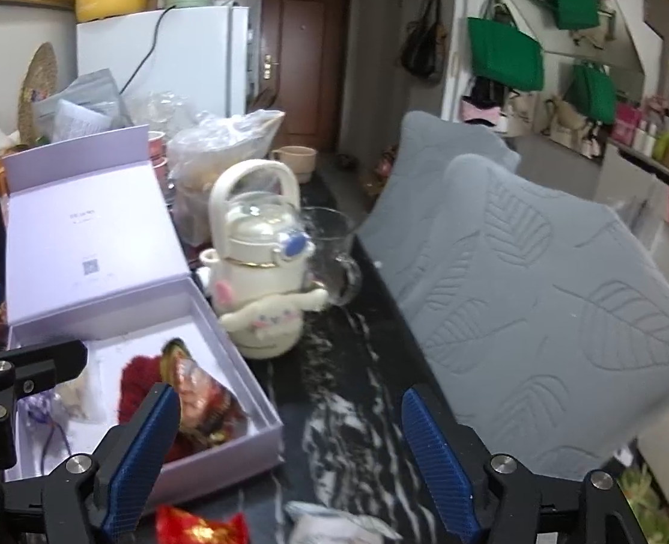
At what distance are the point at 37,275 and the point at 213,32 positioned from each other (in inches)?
33.17

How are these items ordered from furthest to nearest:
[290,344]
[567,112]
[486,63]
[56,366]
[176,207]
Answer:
[567,112] > [486,63] > [176,207] > [290,344] > [56,366]

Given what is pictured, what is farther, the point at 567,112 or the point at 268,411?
the point at 567,112

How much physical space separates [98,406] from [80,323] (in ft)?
0.33

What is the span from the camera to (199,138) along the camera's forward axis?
476 mm

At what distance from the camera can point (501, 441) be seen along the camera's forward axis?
0.36 meters

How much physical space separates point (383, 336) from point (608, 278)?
0.28m

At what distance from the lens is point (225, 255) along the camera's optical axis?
0.31m

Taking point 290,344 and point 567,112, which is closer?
point 290,344

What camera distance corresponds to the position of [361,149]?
3.49 m

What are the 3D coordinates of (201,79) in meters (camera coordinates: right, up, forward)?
(-0.358, 0.547, 0.892)

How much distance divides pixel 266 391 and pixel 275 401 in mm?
15

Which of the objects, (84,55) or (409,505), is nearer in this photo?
(409,505)

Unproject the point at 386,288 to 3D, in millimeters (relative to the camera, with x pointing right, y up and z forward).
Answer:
(75, -24, 527)

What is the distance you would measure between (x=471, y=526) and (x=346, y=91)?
4056 mm

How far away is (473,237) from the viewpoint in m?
0.48

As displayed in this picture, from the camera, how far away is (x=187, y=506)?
0.23 m

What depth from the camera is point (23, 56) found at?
0.55 m

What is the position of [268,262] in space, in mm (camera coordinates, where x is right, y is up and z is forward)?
(-57, 8, 317)

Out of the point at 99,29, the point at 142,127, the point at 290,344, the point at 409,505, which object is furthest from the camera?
the point at 99,29

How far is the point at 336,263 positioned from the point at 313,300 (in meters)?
0.09

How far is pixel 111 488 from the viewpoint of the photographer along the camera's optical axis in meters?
0.06

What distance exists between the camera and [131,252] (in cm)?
38.0
